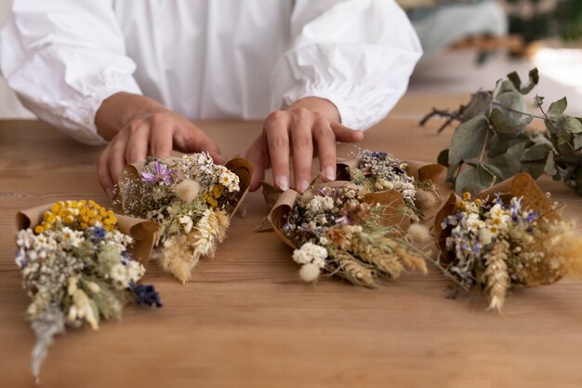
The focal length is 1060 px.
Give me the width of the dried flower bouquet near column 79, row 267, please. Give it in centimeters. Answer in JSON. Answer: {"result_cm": 15.3}
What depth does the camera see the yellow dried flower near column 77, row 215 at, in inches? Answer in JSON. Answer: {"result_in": 40.2}
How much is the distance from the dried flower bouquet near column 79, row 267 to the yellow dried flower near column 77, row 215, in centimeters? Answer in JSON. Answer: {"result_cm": 7.8}
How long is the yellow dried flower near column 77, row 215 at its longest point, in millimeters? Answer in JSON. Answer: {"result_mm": 68}
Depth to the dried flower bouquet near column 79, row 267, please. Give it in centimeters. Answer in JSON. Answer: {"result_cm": 96.1}
